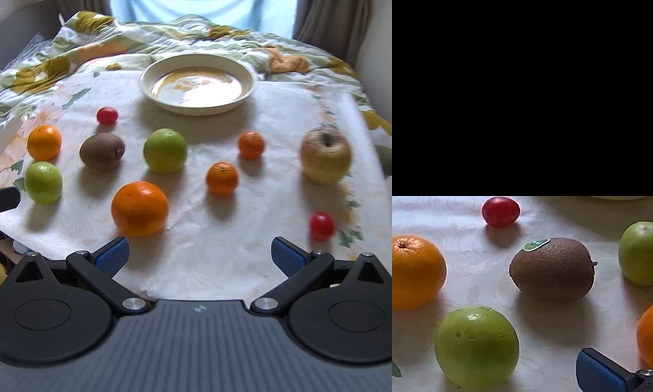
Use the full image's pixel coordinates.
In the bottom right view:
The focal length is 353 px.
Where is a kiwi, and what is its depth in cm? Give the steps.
Location: (552, 270)
Endpoints: (509, 265), (595, 273)
Apparent size = √((595 - 509)² + (273 - 265)²) = 86 px
Physical size ≈ 6.3 cm
Depth = focal length · physical size / apparent size = 353 · 6.3 / 86 = 25.9 cm
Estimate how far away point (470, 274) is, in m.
0.283
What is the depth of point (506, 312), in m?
0.258
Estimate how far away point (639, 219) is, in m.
0.321
